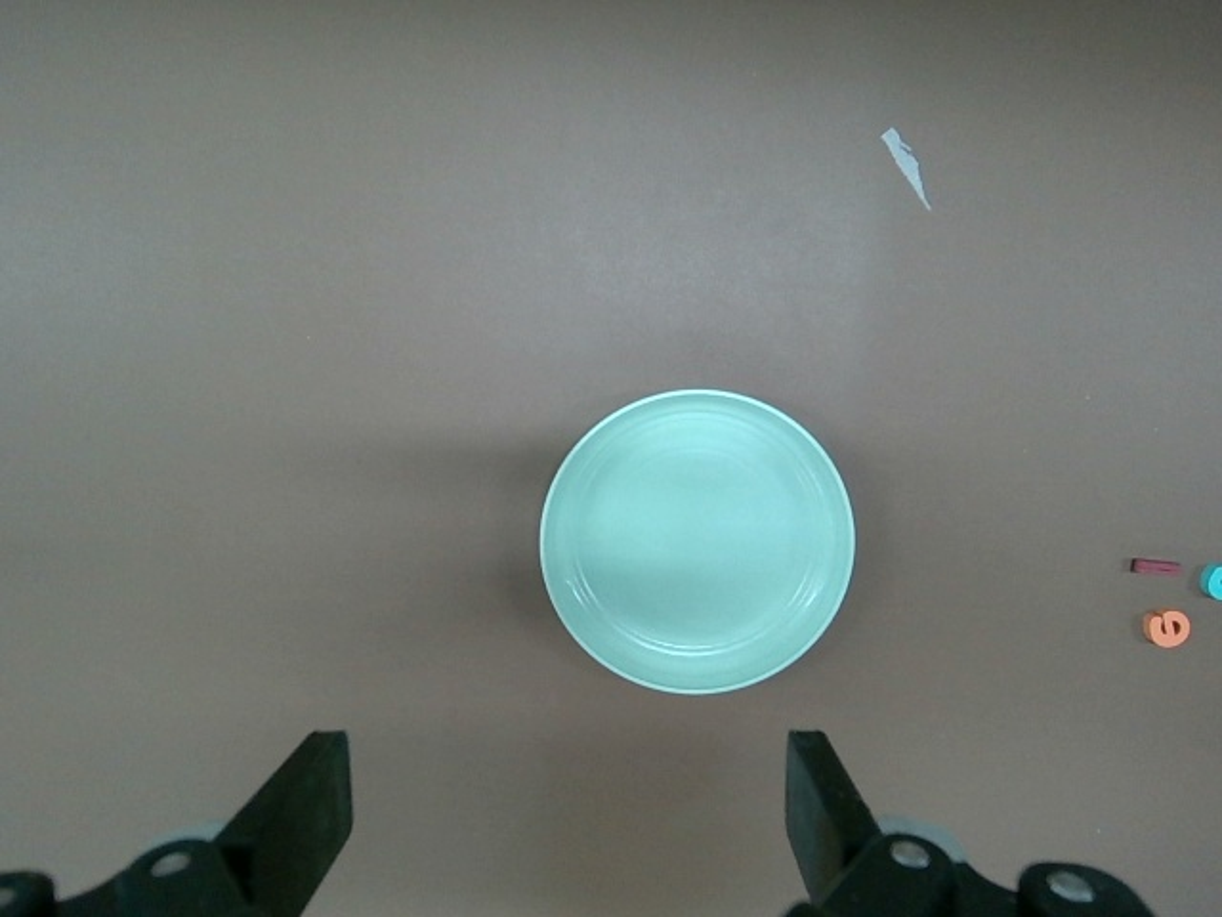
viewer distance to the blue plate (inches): 19.0
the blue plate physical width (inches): 7.7
